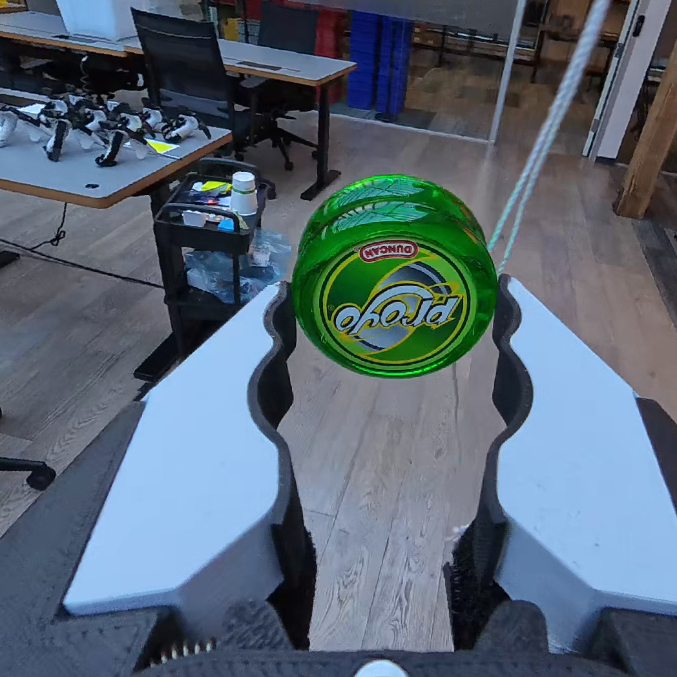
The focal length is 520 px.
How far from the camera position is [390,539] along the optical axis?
4.955 feet

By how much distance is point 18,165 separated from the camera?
1624 mm

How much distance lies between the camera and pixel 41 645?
63 millimetres

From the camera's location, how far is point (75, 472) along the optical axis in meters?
0.084

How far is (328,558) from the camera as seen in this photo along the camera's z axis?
146.1 cm

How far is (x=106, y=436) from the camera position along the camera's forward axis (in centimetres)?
9.1

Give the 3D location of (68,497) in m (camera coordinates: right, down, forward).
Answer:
(-0.038, 0.023, 0.081)

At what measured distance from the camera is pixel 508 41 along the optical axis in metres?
4.332

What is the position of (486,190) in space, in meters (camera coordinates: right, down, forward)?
(1.162, -1.133, 3.844)

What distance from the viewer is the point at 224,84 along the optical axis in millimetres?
2731

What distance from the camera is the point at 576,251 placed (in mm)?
3076
